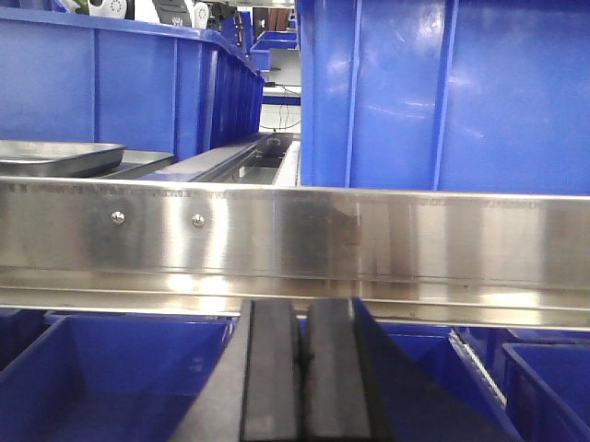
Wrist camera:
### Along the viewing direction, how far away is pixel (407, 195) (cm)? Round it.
31

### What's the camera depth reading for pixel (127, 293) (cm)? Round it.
33

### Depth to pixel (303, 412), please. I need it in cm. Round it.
8

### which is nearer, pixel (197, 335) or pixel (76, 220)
pixel (76, 220)

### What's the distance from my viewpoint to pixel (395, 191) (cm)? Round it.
31

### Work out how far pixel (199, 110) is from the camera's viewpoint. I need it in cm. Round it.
57

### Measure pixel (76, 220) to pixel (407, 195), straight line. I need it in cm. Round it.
23

